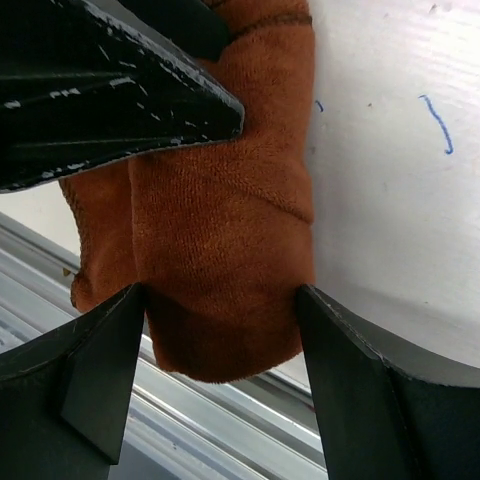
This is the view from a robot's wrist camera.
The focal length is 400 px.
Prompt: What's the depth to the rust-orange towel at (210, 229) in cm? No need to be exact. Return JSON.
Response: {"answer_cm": 13}

